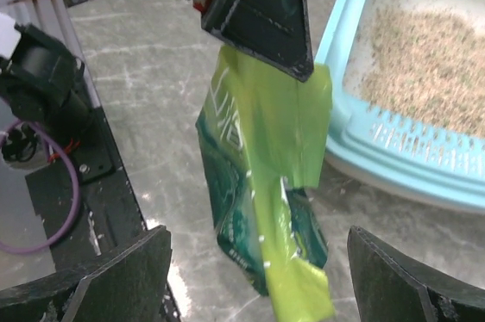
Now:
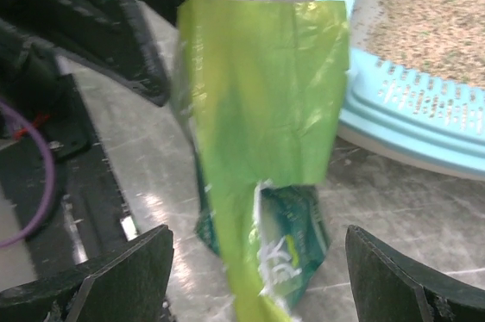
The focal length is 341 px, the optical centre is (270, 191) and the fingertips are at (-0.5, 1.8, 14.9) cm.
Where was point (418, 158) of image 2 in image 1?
[403, 189]
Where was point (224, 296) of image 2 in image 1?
[230, 308]
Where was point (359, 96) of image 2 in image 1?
[352, 135]
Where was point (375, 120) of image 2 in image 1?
[366, 155]
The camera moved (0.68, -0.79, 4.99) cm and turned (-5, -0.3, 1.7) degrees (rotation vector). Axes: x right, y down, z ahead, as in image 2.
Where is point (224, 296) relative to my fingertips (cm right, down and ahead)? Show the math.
In image 1: (230, 308)
Lens distortion: small
With the camera's turn undone = (230, 308) rotated by (5, 0.3, -1.7) degrees = (236, 277)
Disparity in y = 277 - 296 = -19 px
Pixels from centre = 277 - 191 = 86 px
Depth = (focal length × move down - pixels from centre × move ahead) / disparity = (341 × (-0.79) - 86 × 4.99) / (-19) = (-269.39 - 429.14) / (-19) = -698.53 / (-19) = 36.8 cm
Right of the camera = (x - centre x) × depth / focal length = (224 - 270) × 36.8 / 341 = -5.0 cm
Down from the camera = (y - centre y) × depth / focal length = (296 - 191) × 36.8 / 341 = 11.3 cm
From the fingertips = (right, down, depth) - fingertips = (-5.0, 11.3, 36.8) - (-0.5, 1.8, 14.9) = (-4.5, 9.5, 21.9) cm
Would closing now pinch that exact spot? no
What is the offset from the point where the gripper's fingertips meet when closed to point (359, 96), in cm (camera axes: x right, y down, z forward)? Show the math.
In image 1: (352, 135)
Lens distortion: small
With the camera's turn undone = (352, 135) rotated by (5, 0.3, -1.7) degrees = (353, 101)
Disparity in x = 353 - 359 = -6 px, too small to triangulate
Estimated depth ≈ 31.0 cm
Right of the camera = (x - centre x) × depth / focal length = (359 - 270) × 31.0 / 341 = 8.1 cm
Down from the camera = (y - centre y) × depth / focal length = (96 - 191) × 31.0 / 341 = -8.6 cm
From the fingertips = (right, down, depth) - fingertips = (8.1, -8.6, 31.0) - (-0.5, 1.8, 14.9) = (8.6, -10.4, 16.1) cm
Would closing now pinch that exact spot? no
